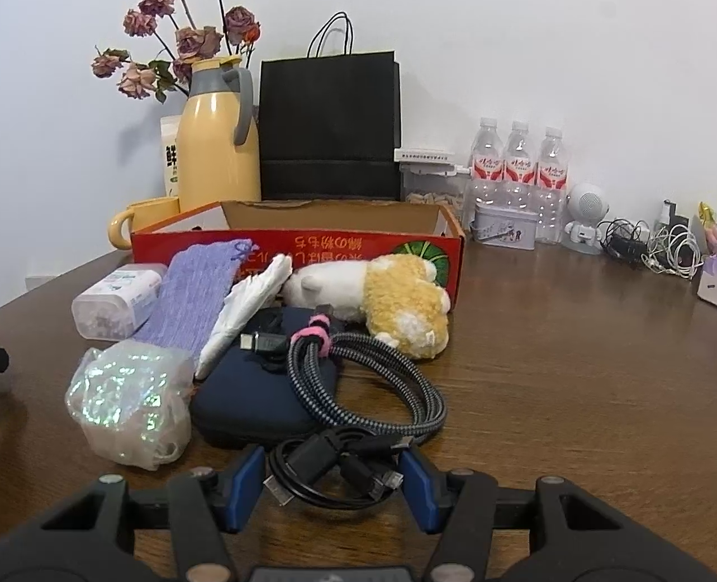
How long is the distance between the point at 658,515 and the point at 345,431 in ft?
0.554

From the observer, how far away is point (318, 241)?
36.8 centimetres

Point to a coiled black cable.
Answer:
(338, 464)

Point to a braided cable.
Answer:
[375,392]

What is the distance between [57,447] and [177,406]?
9.4cm

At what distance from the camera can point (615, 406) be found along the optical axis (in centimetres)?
24.0

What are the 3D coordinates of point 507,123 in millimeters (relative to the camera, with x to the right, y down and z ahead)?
(291, -337, 736)

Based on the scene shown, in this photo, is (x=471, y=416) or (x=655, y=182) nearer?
(x=471, y=416)

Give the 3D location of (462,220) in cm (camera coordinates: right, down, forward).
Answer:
(18.1, -12.6, 70.6)

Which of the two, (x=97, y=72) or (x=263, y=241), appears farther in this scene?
(x=97, y=72)

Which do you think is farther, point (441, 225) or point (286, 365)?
point (441, 225)

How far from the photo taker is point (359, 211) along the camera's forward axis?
58.2 cm

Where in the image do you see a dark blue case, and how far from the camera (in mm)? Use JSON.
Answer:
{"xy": [246, 399], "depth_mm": 198}

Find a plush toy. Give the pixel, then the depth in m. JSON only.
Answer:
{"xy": [387, 292], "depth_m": 0.286}

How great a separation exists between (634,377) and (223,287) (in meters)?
0.333

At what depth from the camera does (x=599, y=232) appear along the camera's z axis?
28.34 inches

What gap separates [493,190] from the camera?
737 mm

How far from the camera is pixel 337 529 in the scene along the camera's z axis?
0.496ft

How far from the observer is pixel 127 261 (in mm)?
581

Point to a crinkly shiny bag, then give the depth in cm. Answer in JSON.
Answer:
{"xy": [129, 399], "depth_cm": 16.0}

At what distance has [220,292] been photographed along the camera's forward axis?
0.994 feet

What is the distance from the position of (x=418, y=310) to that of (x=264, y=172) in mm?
576
